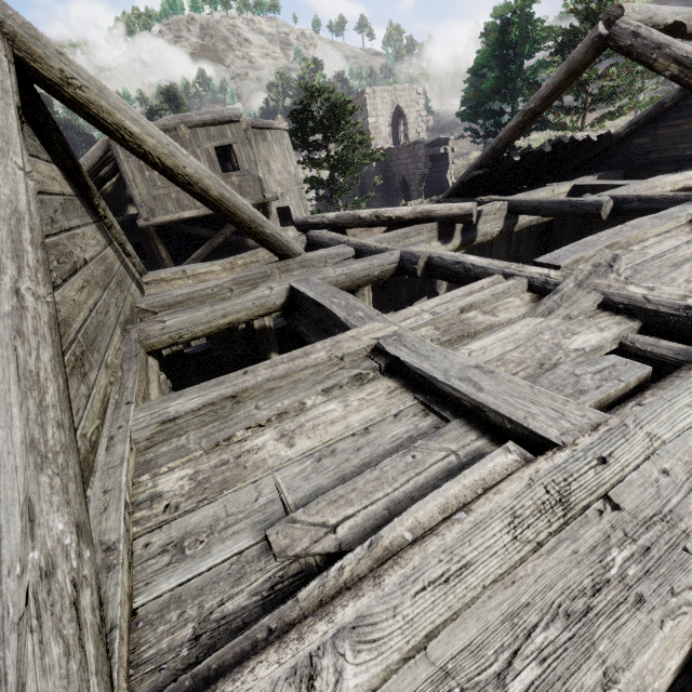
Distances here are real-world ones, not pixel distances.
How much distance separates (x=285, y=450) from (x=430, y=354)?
54.9 inches

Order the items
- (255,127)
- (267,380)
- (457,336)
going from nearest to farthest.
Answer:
1. (267,380)
2. (457,336)
3. (255,127)

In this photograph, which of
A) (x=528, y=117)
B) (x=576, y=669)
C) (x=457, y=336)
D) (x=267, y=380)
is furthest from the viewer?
(x=528, y=117)

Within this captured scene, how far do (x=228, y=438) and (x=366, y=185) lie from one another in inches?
1356

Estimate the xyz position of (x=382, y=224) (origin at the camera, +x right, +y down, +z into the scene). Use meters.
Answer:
(0.91, -3.04, 8.65)

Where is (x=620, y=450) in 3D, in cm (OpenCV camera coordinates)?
(132, 50, 167)

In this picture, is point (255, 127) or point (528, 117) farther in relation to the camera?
point (255, 127)

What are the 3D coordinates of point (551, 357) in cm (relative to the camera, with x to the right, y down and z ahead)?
(166, 9, 278)

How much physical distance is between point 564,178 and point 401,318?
1219 centimetres

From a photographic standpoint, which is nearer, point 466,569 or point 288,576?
point 466,569

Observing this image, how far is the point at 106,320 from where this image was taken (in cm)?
371

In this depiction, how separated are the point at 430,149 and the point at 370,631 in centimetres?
3053

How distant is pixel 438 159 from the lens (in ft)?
96.7

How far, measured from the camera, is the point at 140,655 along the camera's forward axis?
1.45 metres

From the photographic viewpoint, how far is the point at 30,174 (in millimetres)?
2275

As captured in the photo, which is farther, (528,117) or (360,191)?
(360,191)

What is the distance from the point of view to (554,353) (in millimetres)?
2826

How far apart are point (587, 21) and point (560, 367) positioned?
738 inches

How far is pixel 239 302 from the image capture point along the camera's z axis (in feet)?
16.0

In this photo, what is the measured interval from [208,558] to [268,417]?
3.28 feet

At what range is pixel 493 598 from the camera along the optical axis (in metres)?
1.24

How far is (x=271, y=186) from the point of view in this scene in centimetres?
1628

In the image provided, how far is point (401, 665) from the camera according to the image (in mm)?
1161
